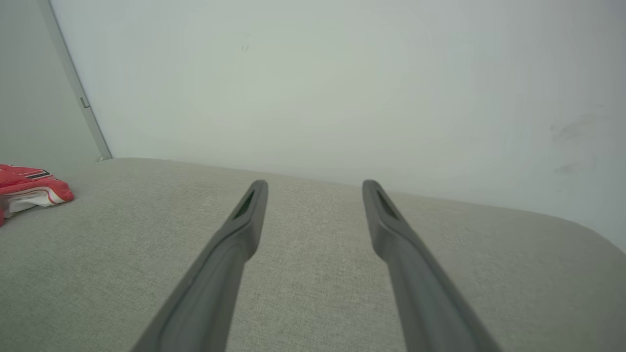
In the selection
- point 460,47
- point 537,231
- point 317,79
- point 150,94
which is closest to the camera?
point 537,231

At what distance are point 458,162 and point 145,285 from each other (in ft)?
2.100

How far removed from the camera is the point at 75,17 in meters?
0.679

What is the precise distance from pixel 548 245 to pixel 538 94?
1.049ft

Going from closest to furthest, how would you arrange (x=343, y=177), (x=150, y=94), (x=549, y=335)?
1. (x=549, y=335)
2. (x=343, y=177)
3. (x=150, y=94)

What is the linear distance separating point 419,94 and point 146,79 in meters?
0.770

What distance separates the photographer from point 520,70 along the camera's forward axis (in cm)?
45.7

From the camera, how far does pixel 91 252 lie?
30.9 centimetres

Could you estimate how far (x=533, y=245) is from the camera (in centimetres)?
32.8

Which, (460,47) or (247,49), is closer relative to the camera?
(460,47)

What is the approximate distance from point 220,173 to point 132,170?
21.4 cm

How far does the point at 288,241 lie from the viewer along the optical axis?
325 mm

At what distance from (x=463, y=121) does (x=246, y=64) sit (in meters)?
0.537

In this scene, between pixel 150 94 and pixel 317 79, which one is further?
pixel 150 94

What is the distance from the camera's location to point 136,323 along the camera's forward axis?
0.231 m

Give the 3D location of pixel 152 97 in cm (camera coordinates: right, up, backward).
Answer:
(-49.5, 23.6, -73.3)

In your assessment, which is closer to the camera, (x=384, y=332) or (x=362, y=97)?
(x=384, y=332)

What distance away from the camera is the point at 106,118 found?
83.4 centimetres

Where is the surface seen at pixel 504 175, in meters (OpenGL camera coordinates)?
(0.456, -0.005, -0.550)

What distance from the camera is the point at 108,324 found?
229 mm

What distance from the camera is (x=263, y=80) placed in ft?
2.004

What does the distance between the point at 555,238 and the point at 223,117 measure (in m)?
0.763

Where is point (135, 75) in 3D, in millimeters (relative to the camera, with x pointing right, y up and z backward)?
(-540, 301, -715)
